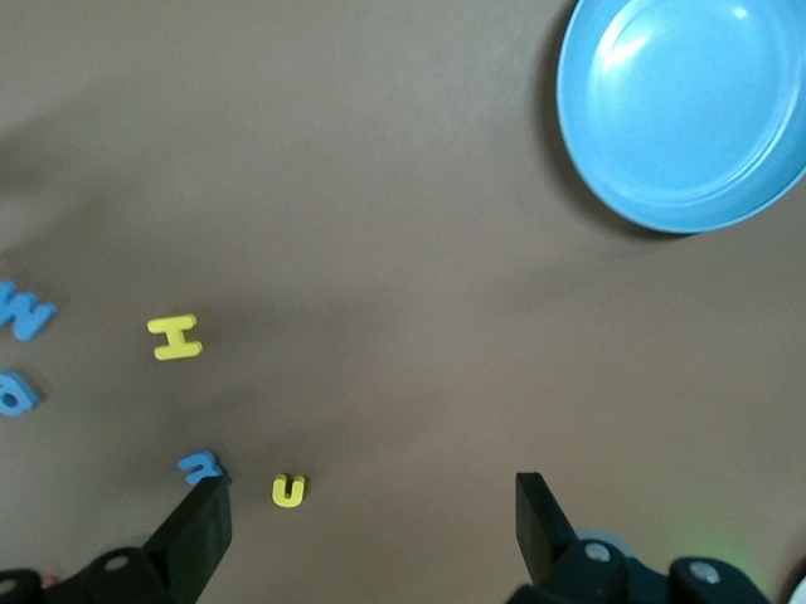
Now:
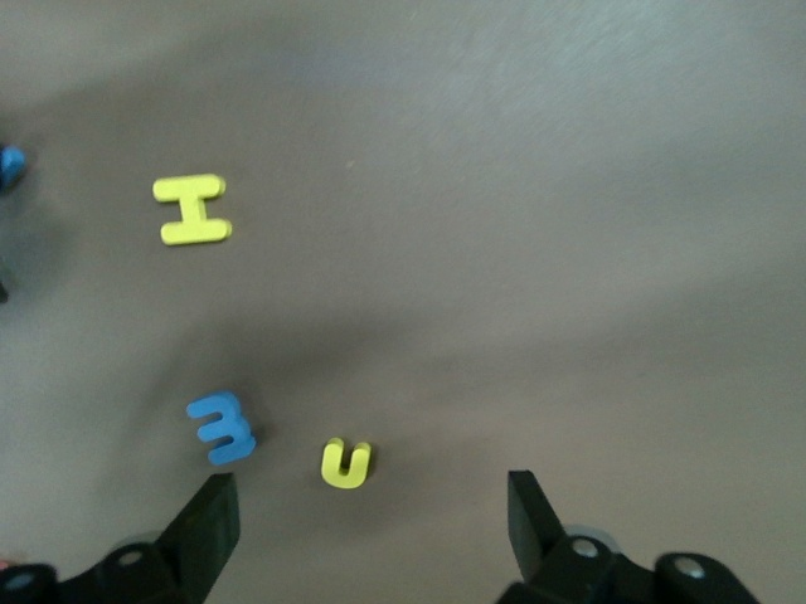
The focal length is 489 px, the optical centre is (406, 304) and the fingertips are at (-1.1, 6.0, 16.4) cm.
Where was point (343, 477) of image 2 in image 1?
[287, 499]
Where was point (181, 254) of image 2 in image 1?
[169, 366]
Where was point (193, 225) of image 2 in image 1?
[176, 347]
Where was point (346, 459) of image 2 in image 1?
[288, 487]
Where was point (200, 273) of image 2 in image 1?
[183, 376]
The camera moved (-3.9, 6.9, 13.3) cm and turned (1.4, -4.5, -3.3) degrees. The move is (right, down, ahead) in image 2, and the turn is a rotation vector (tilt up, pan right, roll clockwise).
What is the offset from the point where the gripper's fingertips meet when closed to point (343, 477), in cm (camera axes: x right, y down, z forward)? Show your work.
Match in image 1: (287, 499)
Lens distortion: small
Corrected for the turn = (287, 499) rotated by (-1.4, 4.5, 3.3) degrees = (315, 504)
Disparity in x = 315 - 343 = -28 px
Pixels from centre = 315 - 406 = -91 px
Depth = (focal length * move right - pixels from centre * move ahead) / disparity = (489 * (-3.9) - (-91) * 13.3) / (-28) = (-1907.1 - (-1210.3)) / (-28) = -696.8 / (-28) = 24.9 cm
Right of the camera = (x - centre x) * depth / focal length = (343 - 406) * 24.9 / 489 = -3.2 cm
Down from the camera = (y - centre y) * depth / focal length = (477 - 304) * 24.9 / 489 = 8.8 cm
Offset = (right, down, depth) - fingertips = (-3.2, 8.8, 24.9) - (-1.1, 6.0, 16.4) = (-2.1, 2.8, 8.5) cm
Would closing now pinch that exact spot? no
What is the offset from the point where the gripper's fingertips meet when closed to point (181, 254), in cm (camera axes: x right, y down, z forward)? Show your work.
Match in image 1: (169, 366)
Lens distortion: small
Corrected for the turn = (169, 366) rotated by (-1.4, 4.5, 3.3) degrees = (211, 364)
Disparity in y = 364 - 254 = 110 px
Pixels from centre = 364 - 304 = 60 px
Depth = (focal length * move down - pixels from centre * move ahead) / disparity = (489 * 6.9 - 60 * 13.3) / 110 = (3374.1 - 798) / 110 = 2576.1 / 110 = 23.4 cm
Right of the camera = (x - centre x) * depth / focal length = (181 - 406) * 23.4 / 489 = -10.8 cm
Down from the camera = (y - centre y) * depth / focal length = (254 - 304) * 23.4 / 489 = -2.4 cm
Offset = (right, down, depth) - fingertips = (-10.8, -2.4, 23.4) - (-1.1, 6.0, 16.4) = (-9.7, -8.4, 7.0) cm
Would closing now pinch that exact spot? no
